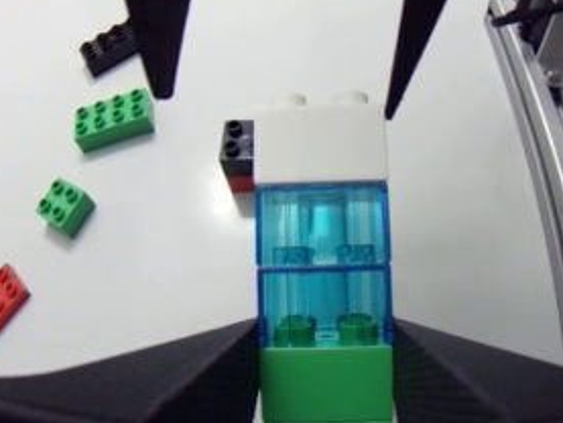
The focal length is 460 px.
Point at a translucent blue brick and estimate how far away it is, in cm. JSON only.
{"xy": [324, 220], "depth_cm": 10.9}
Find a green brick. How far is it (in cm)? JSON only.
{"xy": [328, 385], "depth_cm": 10.0}
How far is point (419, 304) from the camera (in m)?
0.267
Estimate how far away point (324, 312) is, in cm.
10.5
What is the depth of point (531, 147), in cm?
30.4
